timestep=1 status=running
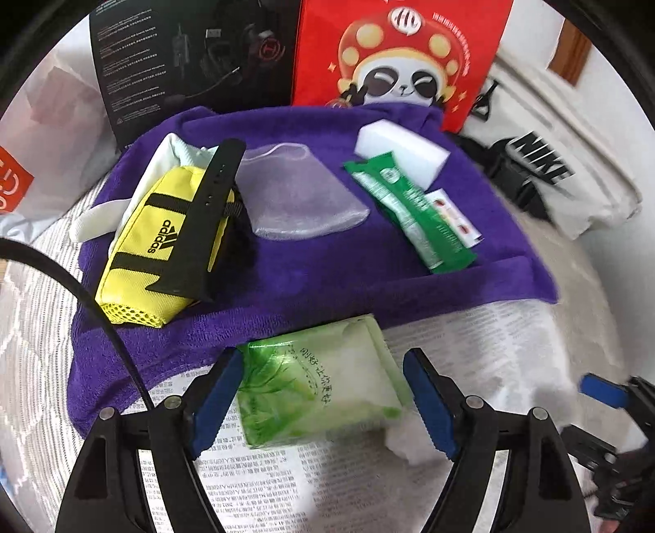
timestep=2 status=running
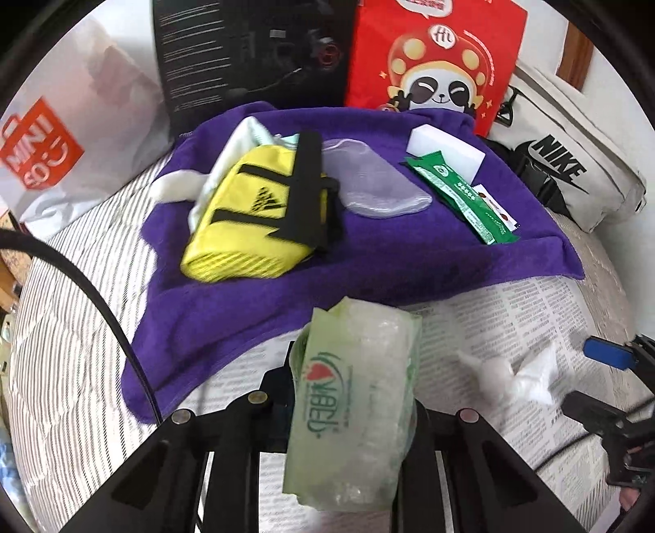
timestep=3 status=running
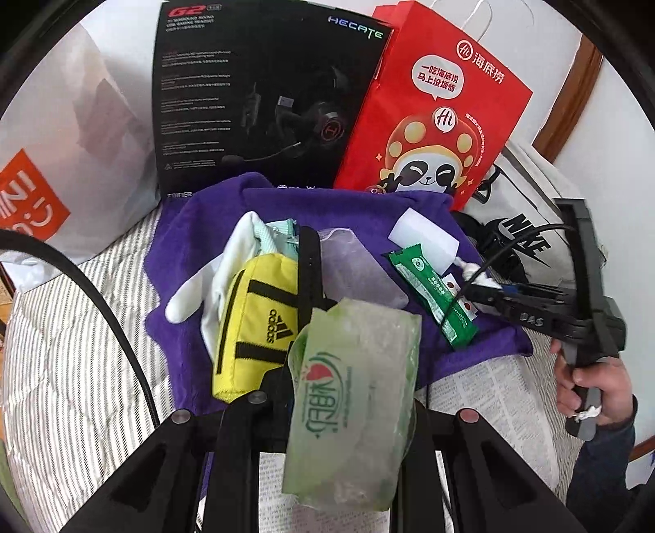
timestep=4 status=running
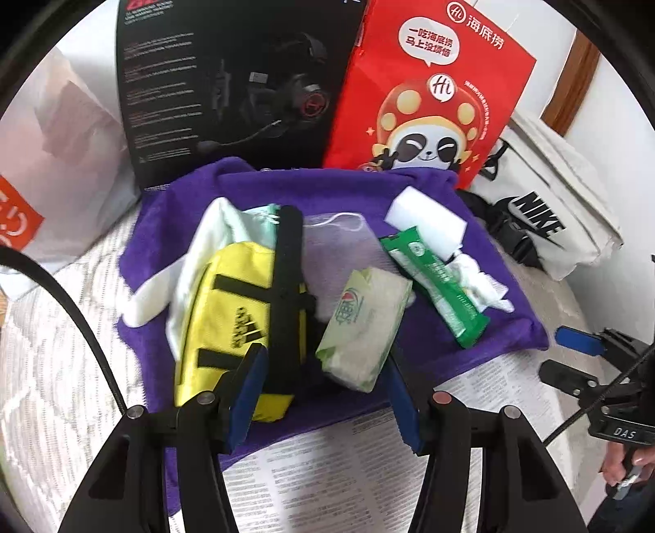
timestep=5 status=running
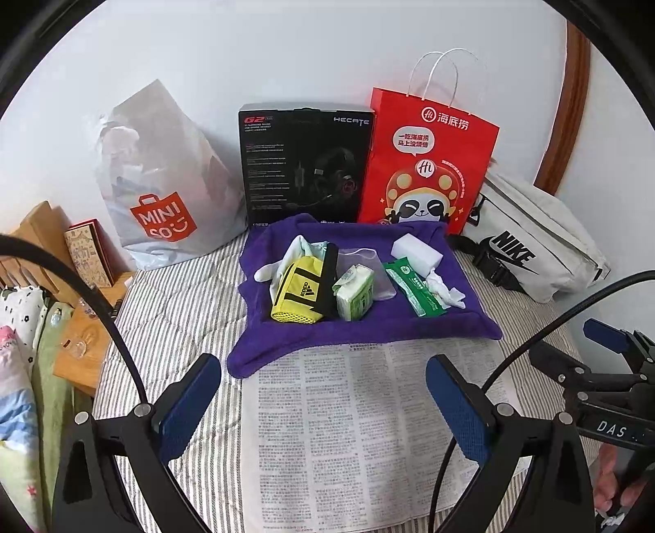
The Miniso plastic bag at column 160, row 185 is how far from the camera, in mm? Approximately 257 millimeters.
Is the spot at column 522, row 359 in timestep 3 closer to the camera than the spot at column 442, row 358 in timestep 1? No.
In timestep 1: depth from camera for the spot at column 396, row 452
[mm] Approximately 114 millimeters.
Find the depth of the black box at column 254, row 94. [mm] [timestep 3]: Approximately 173 millimeters.
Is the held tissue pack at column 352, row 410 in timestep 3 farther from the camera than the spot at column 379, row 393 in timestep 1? No.
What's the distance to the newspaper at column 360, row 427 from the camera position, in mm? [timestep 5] Approximately 253 millimeters.
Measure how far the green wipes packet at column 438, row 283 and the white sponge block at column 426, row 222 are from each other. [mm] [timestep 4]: Approximately 64 millimeters.
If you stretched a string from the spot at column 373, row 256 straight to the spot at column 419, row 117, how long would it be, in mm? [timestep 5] Approximately 252 millimeters.
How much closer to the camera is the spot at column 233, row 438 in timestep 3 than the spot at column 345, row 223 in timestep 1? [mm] 112 millimeters.
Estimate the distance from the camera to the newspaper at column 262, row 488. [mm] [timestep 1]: Approximately 98 millimeters.
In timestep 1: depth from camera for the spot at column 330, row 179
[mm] Approximately 194 millimeters.
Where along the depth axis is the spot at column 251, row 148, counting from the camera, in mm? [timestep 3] Approximately 221 millimeters.
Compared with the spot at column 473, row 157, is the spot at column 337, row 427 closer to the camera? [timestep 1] Yes.
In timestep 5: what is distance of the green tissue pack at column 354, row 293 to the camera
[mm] Approximately 285 millimeters.
